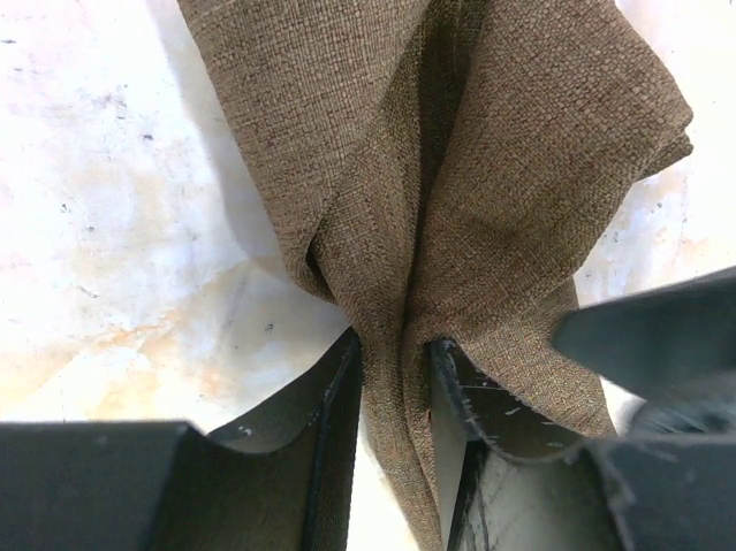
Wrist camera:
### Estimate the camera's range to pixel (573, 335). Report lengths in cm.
14.9 cm

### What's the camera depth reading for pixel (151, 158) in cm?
11.6 cm

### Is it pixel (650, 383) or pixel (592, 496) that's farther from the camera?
Pixel (650, 383)

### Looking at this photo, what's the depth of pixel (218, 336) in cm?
13.5 cm

